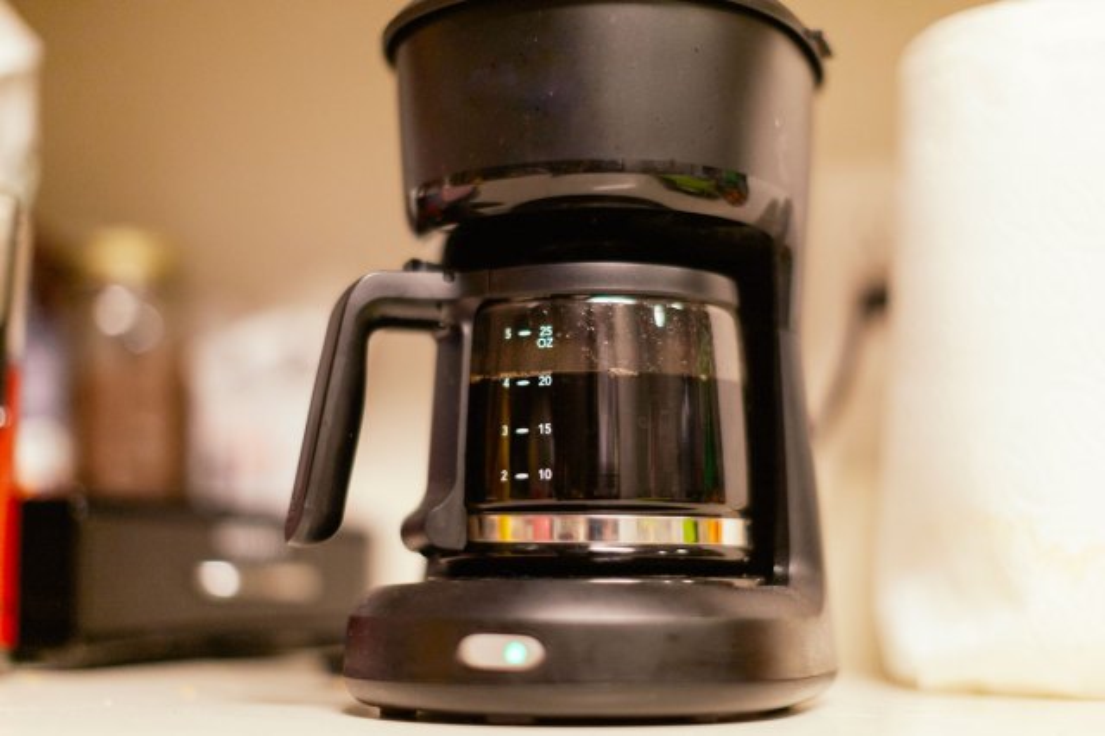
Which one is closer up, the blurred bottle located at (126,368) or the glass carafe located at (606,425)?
Going with the glass carafe.
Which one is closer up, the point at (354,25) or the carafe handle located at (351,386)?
Going with the carafe handle located at (351,386).
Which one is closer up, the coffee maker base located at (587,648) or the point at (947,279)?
Going with the coffee maker base located at (587,648).
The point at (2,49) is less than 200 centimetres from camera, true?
yes
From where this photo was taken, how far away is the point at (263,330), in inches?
Roughly 45.0 inches.
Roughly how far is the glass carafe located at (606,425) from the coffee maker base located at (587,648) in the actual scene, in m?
roughly 0.087 metres
